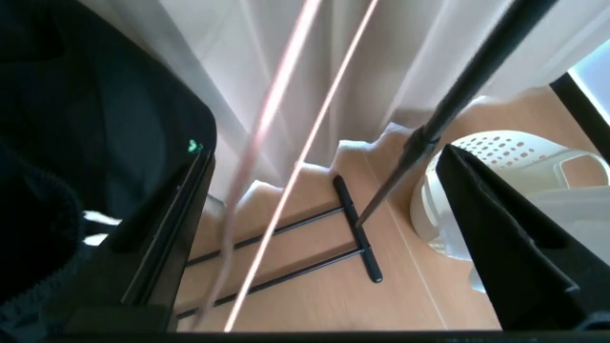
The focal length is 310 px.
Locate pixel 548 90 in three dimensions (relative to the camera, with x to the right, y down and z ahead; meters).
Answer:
(1.045, -0.341, 1.300)

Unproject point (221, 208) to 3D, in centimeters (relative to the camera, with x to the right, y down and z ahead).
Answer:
(-28.9, 13.3, 112.7)

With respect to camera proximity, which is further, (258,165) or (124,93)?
(258,165)

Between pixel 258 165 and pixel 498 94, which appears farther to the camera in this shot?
pixel 498 94

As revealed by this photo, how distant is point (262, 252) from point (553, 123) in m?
1.271

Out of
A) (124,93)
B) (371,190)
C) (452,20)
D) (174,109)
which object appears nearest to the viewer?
(124,93)

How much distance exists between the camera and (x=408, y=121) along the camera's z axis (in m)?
1.177

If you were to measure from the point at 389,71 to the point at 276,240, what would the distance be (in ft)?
2.326

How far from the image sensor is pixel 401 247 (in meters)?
1.132

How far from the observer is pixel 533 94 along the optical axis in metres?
1.298

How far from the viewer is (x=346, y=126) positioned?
1.101 meters

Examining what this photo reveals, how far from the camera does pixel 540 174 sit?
94.4cm

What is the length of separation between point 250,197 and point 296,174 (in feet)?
0.668

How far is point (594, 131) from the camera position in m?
1.186

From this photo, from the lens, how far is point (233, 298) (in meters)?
1.097

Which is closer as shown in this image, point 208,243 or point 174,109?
point 174,109

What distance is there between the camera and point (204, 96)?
22.01 inches

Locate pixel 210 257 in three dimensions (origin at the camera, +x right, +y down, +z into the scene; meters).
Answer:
(-0.337, 0.318, 1.147)

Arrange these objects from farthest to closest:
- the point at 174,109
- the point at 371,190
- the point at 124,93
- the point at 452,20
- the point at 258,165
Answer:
1. the point at 371,190
2. the point at 258,165
3. the point at 452,20
4. the point at 174,109
5. the point at 124,93

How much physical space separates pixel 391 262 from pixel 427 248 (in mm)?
145

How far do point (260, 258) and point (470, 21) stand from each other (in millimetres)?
955

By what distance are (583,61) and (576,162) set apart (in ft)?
1.745

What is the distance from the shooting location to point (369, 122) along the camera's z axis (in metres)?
1.042
